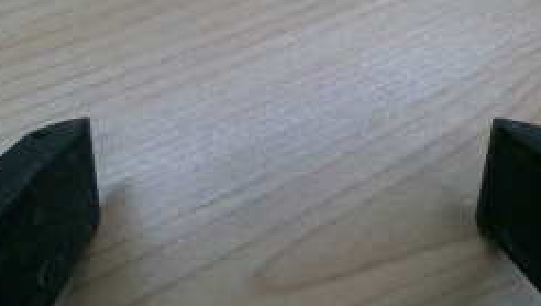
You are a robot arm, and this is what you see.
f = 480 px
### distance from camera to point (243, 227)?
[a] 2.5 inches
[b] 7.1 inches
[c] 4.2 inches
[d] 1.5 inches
[c] 4.2 inches

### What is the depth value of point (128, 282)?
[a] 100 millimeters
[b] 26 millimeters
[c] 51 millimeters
[a] 100 millimeters

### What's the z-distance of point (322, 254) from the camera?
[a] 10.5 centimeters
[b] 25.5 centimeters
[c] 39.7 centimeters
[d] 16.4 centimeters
[a] 10.5 centimeters

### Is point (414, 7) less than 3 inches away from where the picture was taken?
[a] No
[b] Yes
[a] No

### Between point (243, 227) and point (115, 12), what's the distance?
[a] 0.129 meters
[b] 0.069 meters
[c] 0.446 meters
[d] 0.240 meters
[b] 0.069 meters

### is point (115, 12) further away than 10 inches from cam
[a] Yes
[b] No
[b] No

